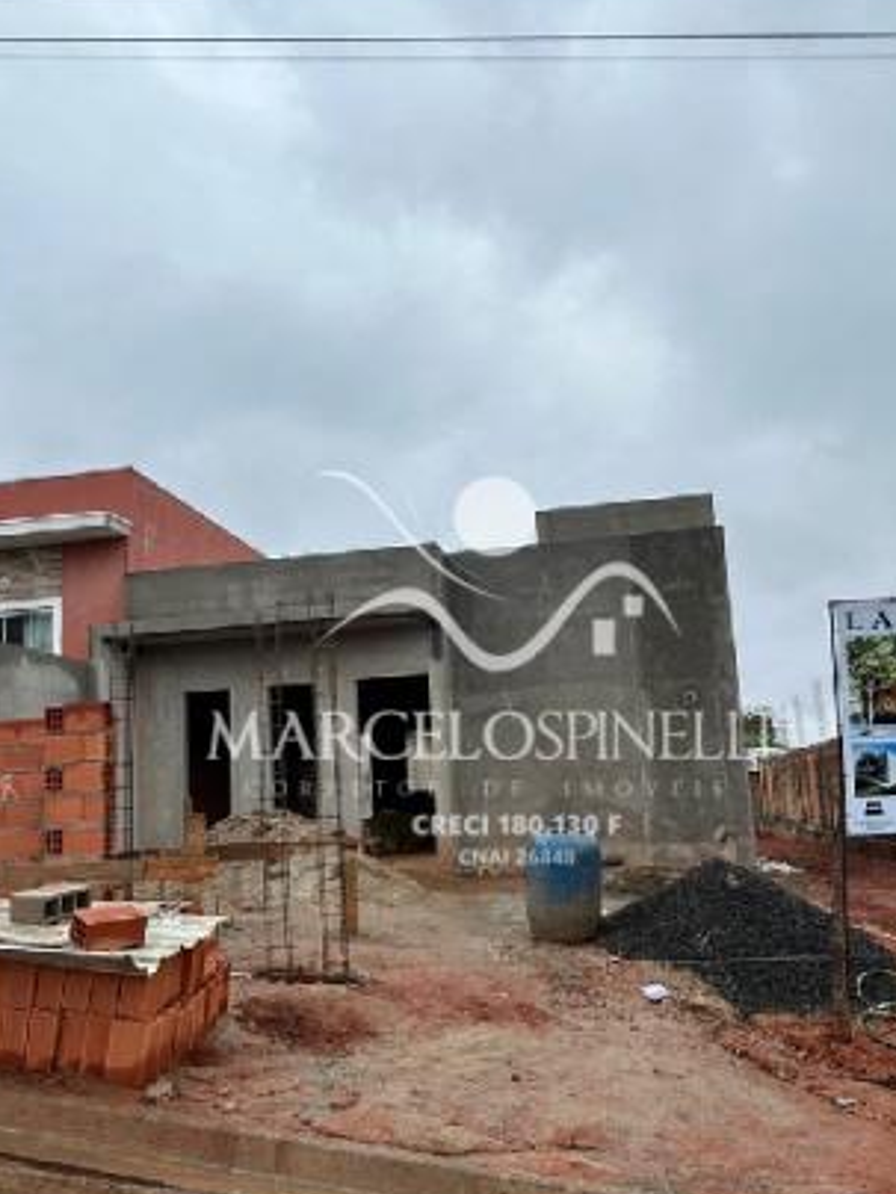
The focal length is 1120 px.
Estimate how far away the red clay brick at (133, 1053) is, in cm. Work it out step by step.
Edges: (133, 1019), (133, 1088)
Physical size ≈ 32.1 cm
Apparent size = 1088 - 1019 = 69 px
Distance = focal length * physical size / apparent size = 1120 * 32.1 / 69 = 521.0 cm
